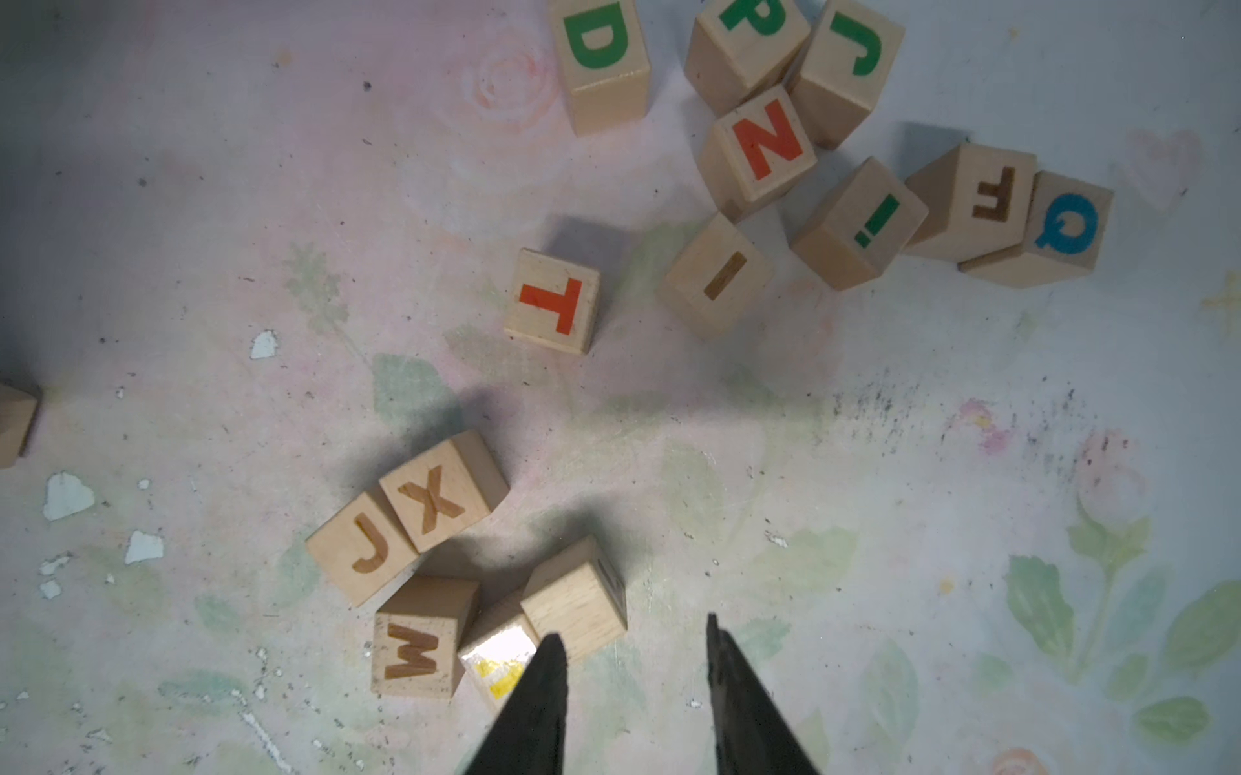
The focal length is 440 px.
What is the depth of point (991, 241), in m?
0.161
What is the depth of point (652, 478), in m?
0.190
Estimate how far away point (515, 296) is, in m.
0.155
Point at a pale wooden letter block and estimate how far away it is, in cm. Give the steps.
Pixel: (717, 278)
Edges: (682, 250), (747, 308)
Size in pixels = √((747 − 682)² + (308 − 250)²) = 87 px
Real size ≈ 3.0 cm
Depth = focal length × real size ÷ size in pixels = 440 × 3.0 ÷ 87 = 15.2 cm
